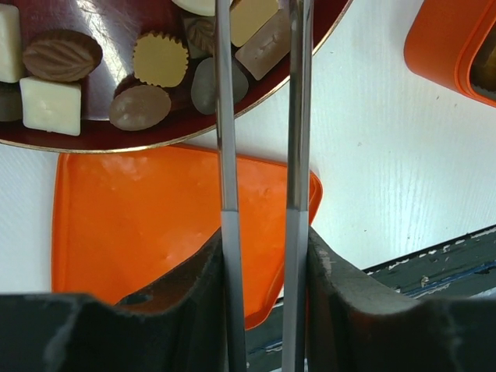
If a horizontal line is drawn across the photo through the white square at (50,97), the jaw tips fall below it.
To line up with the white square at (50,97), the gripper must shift left.
